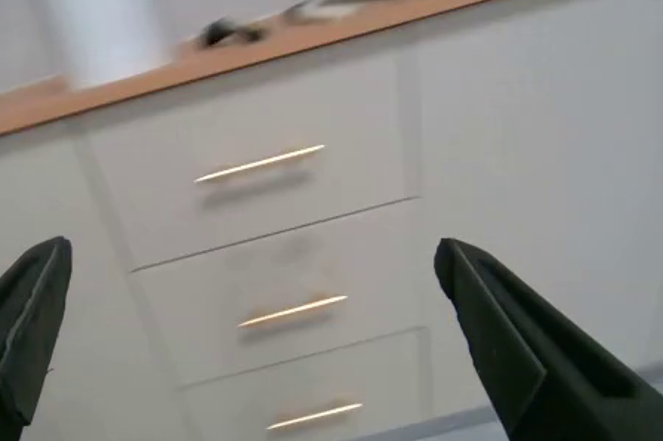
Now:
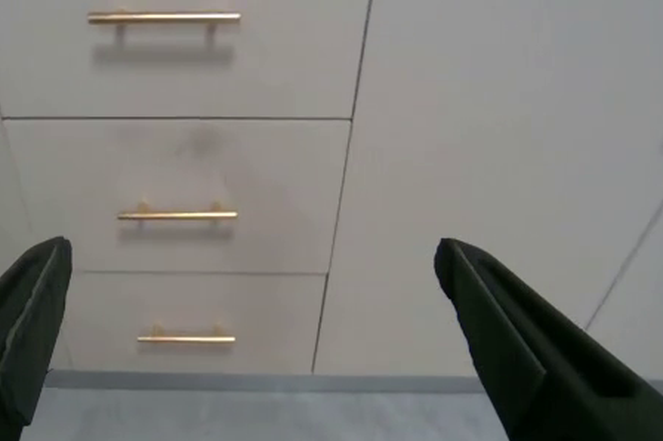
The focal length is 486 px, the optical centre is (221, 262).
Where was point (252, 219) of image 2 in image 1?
[353, 298]
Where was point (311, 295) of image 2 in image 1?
[412, 347]
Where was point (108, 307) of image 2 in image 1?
[237, 406]
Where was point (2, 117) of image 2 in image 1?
[130, 272]
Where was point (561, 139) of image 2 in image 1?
[590, 164]
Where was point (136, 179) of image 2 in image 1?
[249, 291]
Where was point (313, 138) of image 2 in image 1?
[387, 219]
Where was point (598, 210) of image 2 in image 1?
[640, 209]
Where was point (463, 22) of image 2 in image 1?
[486, 103]
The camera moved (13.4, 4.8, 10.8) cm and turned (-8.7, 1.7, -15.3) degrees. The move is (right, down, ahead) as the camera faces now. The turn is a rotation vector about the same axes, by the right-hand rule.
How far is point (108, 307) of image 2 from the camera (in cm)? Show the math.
Same point in image 1: (237, 406)
Lens distortion: small
Without the rotation = (237, 406) rotated by (8.7, -1.7, 15.3) degrees = (195, 327)
Shift in x = 195 − 108 = 87 px
Pixels from centre = 195 − 221 = -26 px
Depth = (focal length × move right − pixels from centre × move ahead) / shift = (486 × 13.4 − (-26) × 10.8) / 87 = (6512.4 − (-280.8)) / 87 = 6793.2 / 87 = 78.1 cm
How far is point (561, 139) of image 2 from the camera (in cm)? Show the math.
Same point in image 1: (590, 164)
Lens distortion: small
Without the rotation = (590, 164) rotated by (8.7, -1.7, 15.3) degrees = (600, 190)
Shift in y = 190 − 139 = 51 px
Pixels from centre = 190 − 262 = -72 px
Depth = (focal length × move down − pixels from centre × move ahead) / shift = (486 × 4.8 − (-72) × 10.8) / 51 = (2332.8 − (-777.6)) / 51 = 3110.4 / 51 = 61.0 cm
